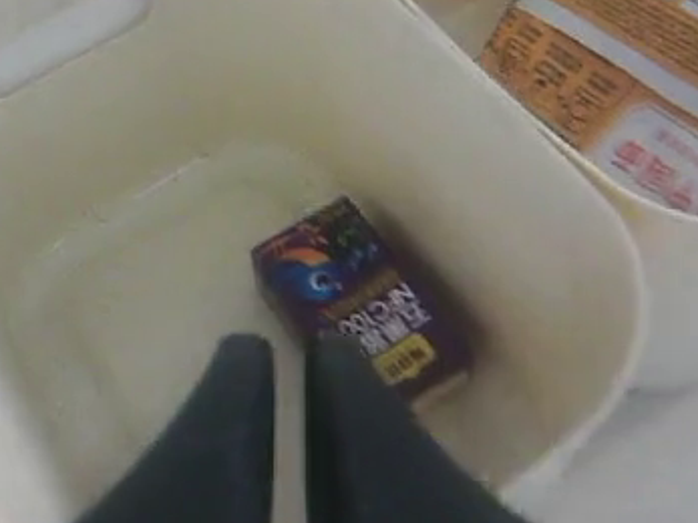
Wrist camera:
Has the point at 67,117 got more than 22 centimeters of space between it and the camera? yes
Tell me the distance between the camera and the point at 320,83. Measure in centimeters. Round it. about 39 centimeters
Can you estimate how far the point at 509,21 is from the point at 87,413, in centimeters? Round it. about 24 centimeters
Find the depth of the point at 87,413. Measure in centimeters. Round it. about 39 centimeters
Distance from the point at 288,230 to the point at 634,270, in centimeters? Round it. about 16 centimeters
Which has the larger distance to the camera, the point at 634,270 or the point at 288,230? the point at 288,230
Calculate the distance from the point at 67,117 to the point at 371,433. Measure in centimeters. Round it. about 33 centimeters
